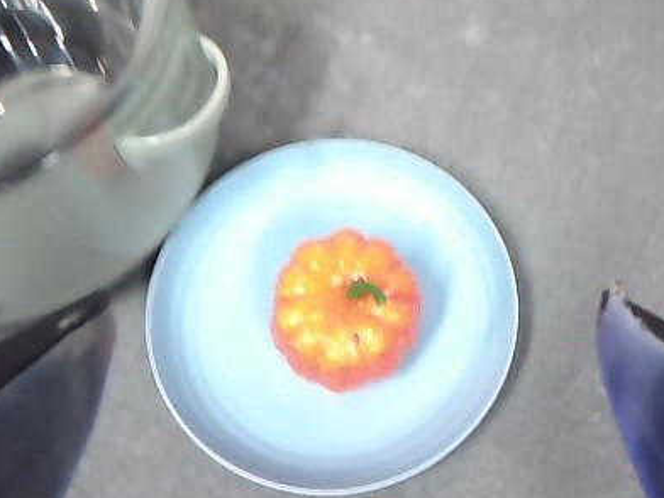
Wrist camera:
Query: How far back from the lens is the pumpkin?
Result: About 37.2 centimetres.
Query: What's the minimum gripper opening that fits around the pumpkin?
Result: About 7.6 centimetres.
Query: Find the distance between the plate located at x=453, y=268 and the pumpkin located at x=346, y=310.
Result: About 8.9 centimetres.
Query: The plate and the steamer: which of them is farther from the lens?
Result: The plate.
